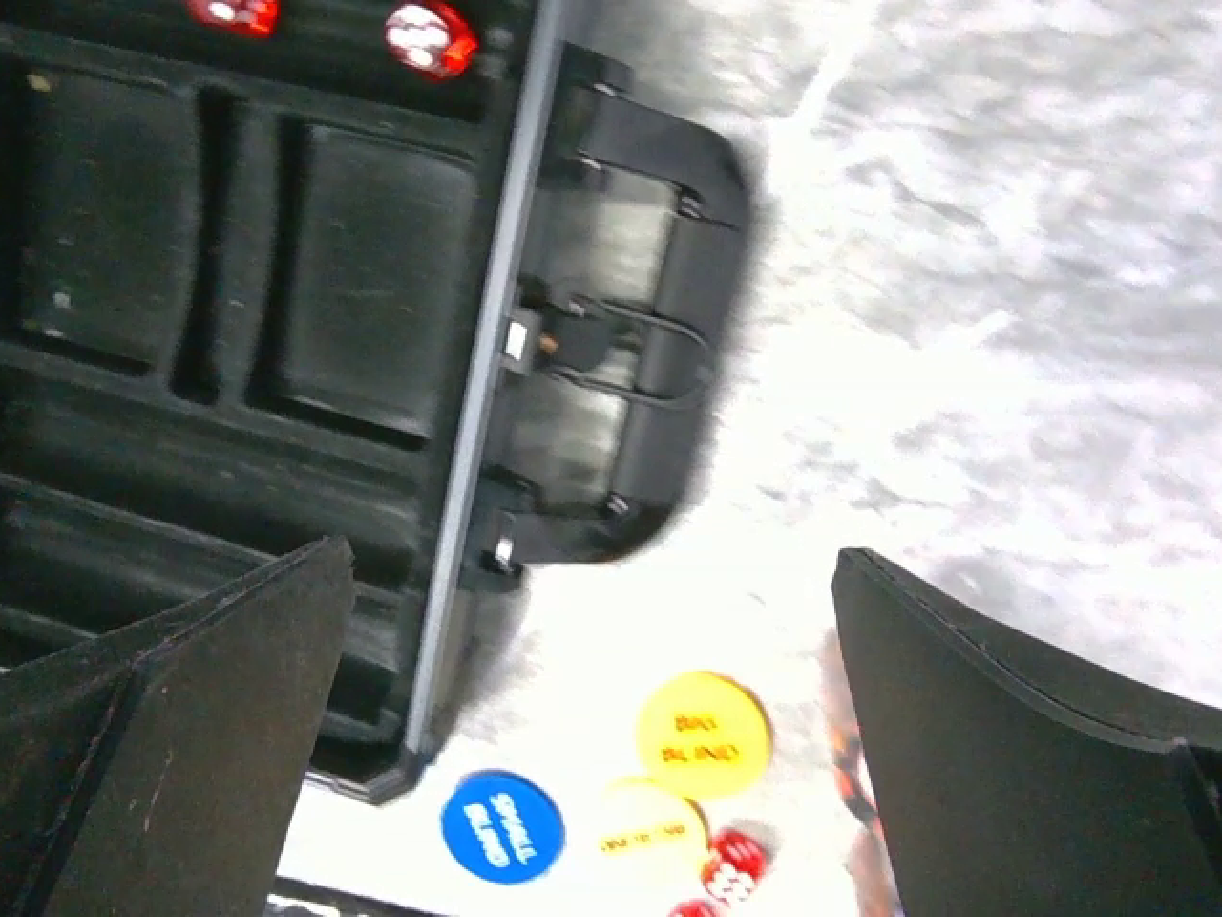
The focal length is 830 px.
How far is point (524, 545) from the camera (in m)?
0.25
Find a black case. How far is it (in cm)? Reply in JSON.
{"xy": [191, 306], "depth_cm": 27.9}
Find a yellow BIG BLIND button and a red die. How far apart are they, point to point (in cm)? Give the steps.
Yellow BIG BLIND button: pixel (703, 725), depth ~ 29.8 cm
Red die: pixel (732, 874), depth ~ 30.6 cm
Gap in the image plane ~ 6.0 cm
Depth gap = 30.6 - 29.8 = 0.8 cm
Straight-line distance = sqrt(gap in the image plane**2 + depth gap**2) = sqrt(6.0**2 + 0.8**2) = 6.1 cm
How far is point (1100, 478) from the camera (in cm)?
26.0
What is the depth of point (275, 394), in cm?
28.5
